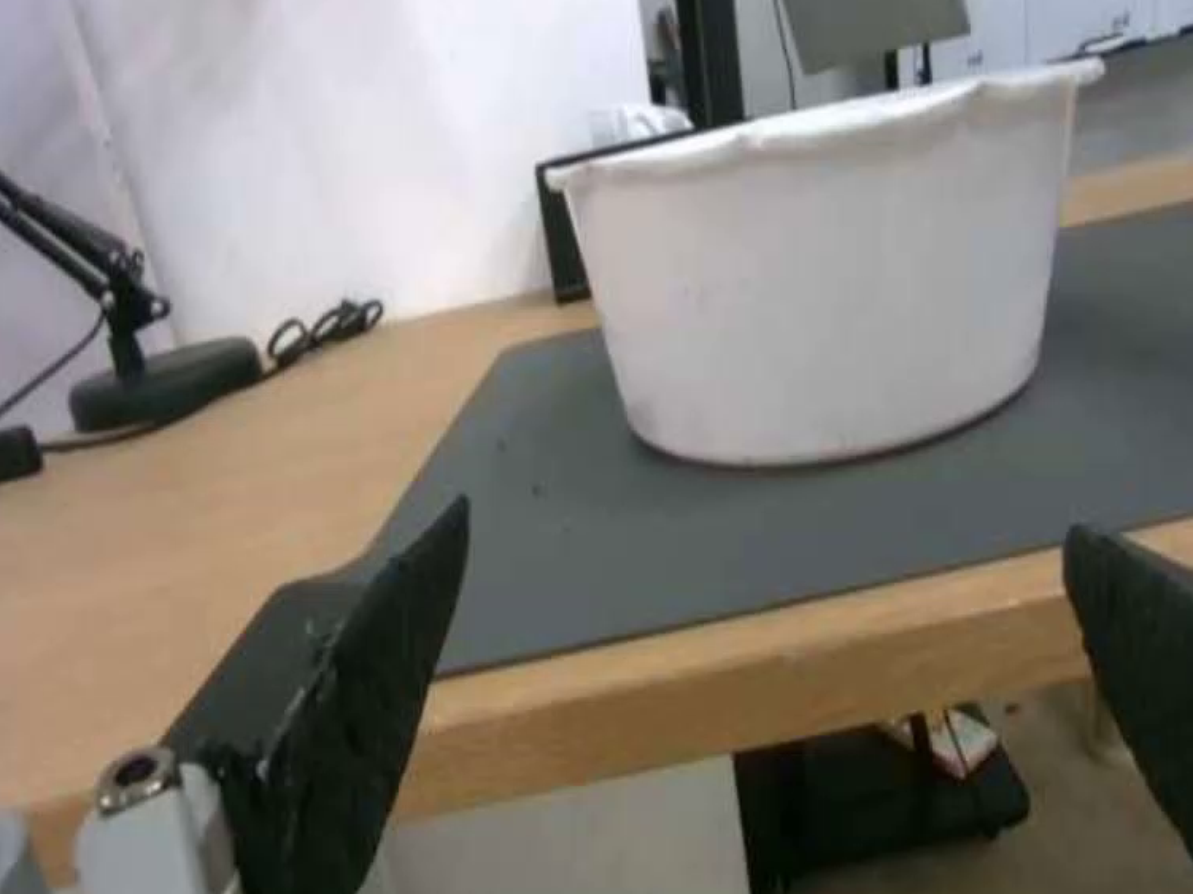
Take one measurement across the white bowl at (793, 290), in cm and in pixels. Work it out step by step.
True size ≈ 18.4 cm
Opposite edges: (604, 331), (1056, 234)
Size in the image = √((1056 - 604)² + (331 - 234)²) = 462 px
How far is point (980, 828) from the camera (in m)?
1.18
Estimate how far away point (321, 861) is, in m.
0.09
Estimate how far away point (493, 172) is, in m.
0.81
